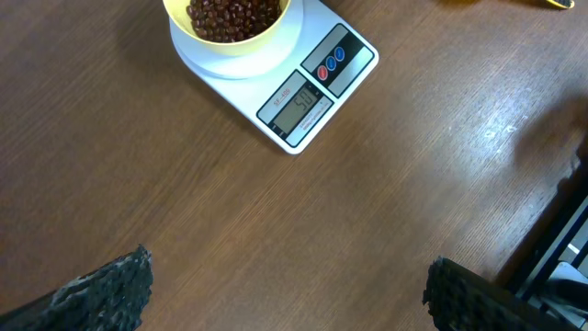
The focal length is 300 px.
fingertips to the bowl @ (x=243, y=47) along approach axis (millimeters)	225
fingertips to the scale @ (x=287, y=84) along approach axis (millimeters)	254
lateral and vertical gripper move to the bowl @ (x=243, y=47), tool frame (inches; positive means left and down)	2, -2
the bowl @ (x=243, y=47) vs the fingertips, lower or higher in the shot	higher
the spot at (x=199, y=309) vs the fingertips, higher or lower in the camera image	lower
